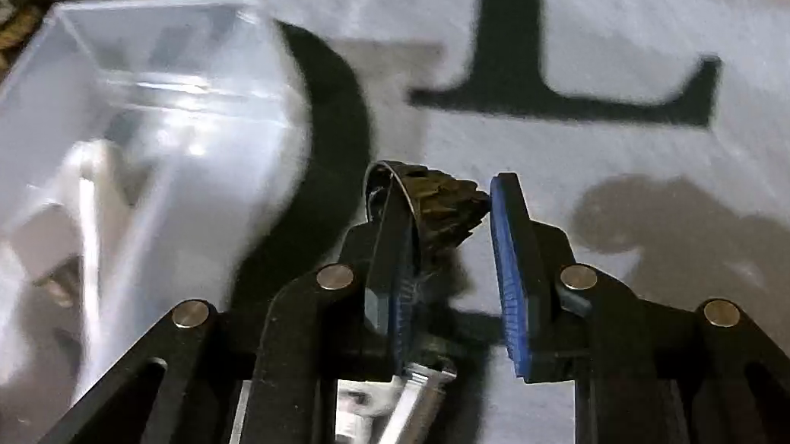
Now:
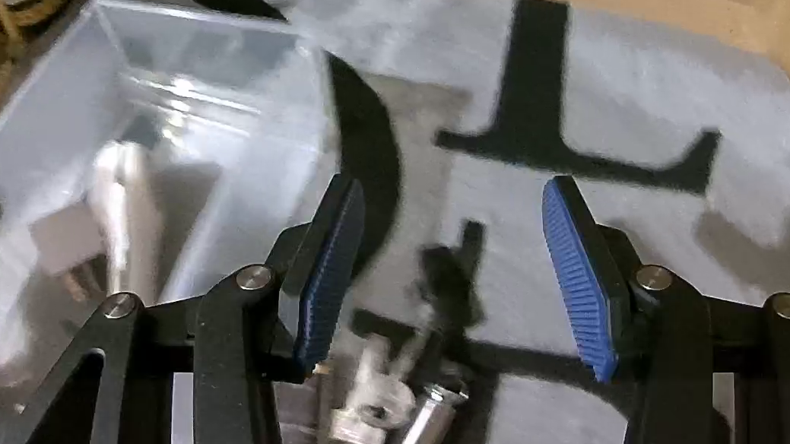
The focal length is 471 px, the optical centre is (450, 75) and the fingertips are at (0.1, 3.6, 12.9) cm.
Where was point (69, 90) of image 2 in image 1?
[43, 99]
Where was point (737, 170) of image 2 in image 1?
[744, 97]
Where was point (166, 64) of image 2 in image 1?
[138, 62]
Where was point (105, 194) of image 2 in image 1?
[75, 192]
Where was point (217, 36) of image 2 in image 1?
[184, 27]
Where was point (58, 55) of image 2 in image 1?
[27, 66]
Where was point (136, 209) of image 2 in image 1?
[104, 203]
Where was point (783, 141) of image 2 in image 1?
out of view
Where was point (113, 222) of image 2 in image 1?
[83, 219]
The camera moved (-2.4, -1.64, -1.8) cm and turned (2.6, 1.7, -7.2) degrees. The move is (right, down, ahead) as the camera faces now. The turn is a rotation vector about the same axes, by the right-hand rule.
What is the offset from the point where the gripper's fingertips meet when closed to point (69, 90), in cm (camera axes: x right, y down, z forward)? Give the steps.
Match in image 1: (43, 99)
Lens distortion: too large to triangulate
Estimated depth ≈ 21.3 cm
Right of the camera ≈ -22.8 cm
Down from the camera ≈ 0.9 cm
Offset = (right, down, depth) − fingertips = (-22.8, 0.9, 21.3) − (0.1, 3.6, 12.9) = (-22.9, -2.7, 8.4) cm
Between the fingers? no
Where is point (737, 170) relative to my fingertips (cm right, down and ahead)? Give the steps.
Match in image 1: (744, 97)
Lens distortion: too large to triangulate
Estimated depth ≈ 24.7 cm
Right of the camera ≈ 17.8 cm
Down from the camera ≈ 5.9 cm
Offset = (right, down, depth) − fingertips = (17.8, 5.9, 24.7) − (0.1, 3.6, 12.9) = (17.7, 2.3, 11.8) cm
Between the fingers? no
